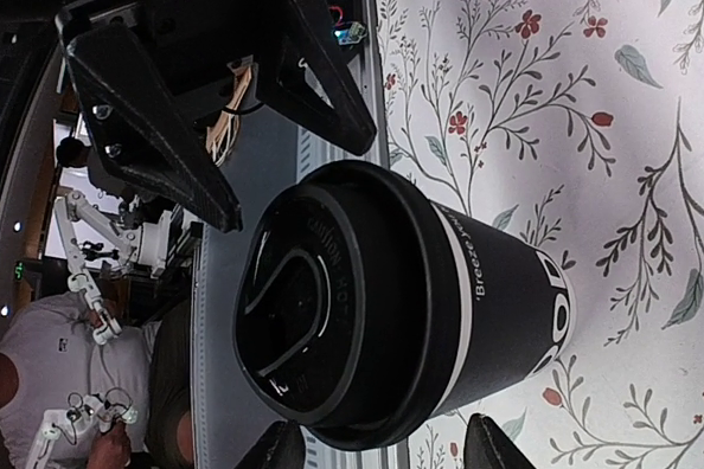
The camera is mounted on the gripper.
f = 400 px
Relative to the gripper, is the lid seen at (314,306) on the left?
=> yep
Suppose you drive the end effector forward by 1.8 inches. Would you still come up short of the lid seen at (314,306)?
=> nope
